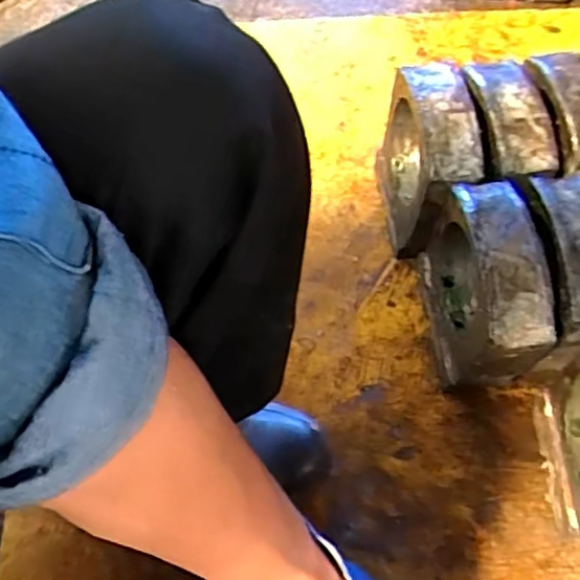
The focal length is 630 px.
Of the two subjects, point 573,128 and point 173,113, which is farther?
point 573,128

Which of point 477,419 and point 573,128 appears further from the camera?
point 477,419

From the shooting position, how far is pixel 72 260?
233 mm

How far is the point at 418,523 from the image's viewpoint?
644 millimetres

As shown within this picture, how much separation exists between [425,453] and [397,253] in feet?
0.784

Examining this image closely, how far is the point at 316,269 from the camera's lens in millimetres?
767

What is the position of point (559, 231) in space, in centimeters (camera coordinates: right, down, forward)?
(24.8, -5.3, 57.5)

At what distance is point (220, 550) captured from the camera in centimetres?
33.7

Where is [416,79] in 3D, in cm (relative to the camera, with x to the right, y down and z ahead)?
(13.0, -21.8, 64.5)

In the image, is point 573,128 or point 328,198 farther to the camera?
point 328,198

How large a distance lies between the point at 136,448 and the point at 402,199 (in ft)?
1.794

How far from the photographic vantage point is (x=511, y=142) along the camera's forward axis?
24.44 inches

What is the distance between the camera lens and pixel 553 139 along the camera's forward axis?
625 millimetres

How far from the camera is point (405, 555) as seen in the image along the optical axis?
629 mm

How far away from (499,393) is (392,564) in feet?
0.725

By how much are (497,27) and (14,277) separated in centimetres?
86.7

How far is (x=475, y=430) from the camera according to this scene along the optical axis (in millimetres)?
686

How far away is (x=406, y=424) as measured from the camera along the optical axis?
0.691 meters

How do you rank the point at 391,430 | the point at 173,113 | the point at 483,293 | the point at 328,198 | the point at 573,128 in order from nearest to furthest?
the point at 173,113 → the point at 483,293 → the point at 573,128 → the point at 391,430 → the point at 328,198

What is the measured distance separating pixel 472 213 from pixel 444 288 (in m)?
0.131

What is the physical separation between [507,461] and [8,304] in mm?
592

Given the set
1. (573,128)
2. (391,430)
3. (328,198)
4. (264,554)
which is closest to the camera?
(264,554)

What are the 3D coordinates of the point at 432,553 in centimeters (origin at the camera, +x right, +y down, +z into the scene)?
(14.3, 26.3, 63.1)
